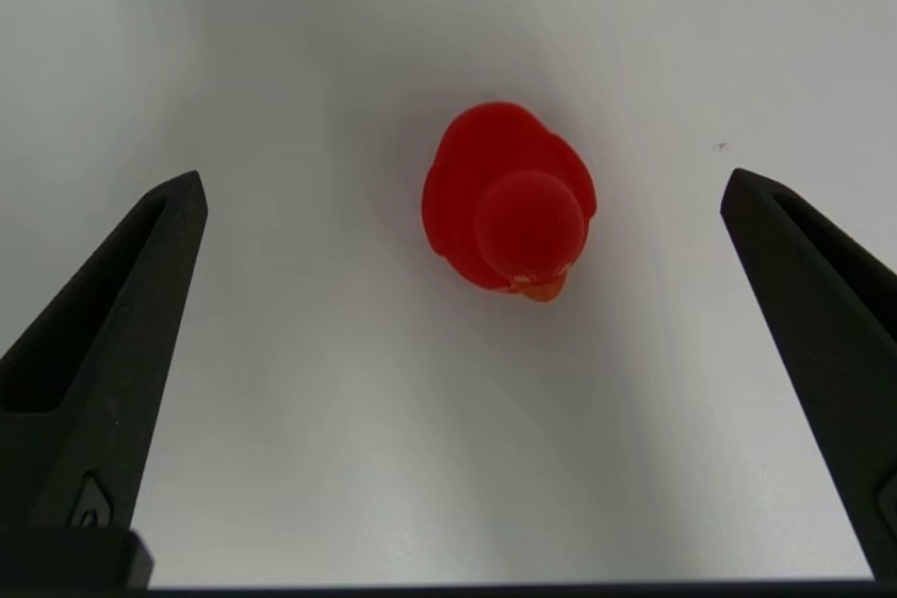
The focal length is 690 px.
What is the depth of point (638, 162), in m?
0.206
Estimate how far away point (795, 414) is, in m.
0.196
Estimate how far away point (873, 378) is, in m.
0.081
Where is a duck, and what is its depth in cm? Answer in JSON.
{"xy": [510, 199], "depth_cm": 16.9}
